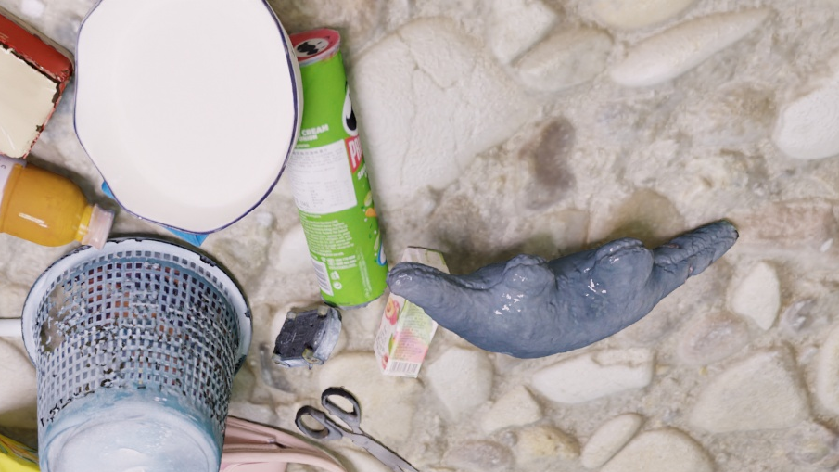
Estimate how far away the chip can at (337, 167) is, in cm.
73.3
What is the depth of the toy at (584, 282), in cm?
78.7
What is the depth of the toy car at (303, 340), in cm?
81.6
